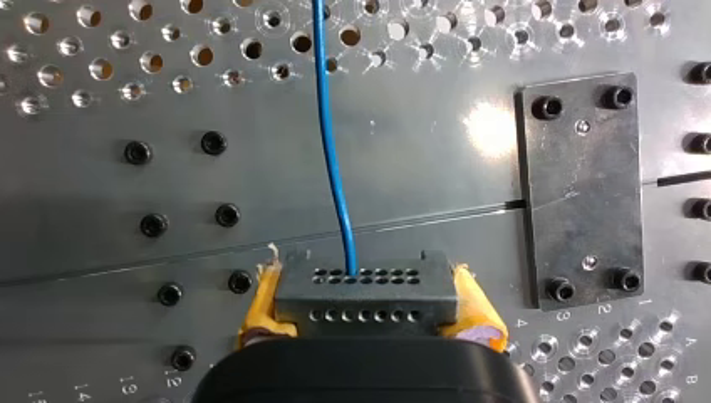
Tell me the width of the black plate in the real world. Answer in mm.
Approximately 52 millimeters

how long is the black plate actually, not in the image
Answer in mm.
Approximately 99 millimeters

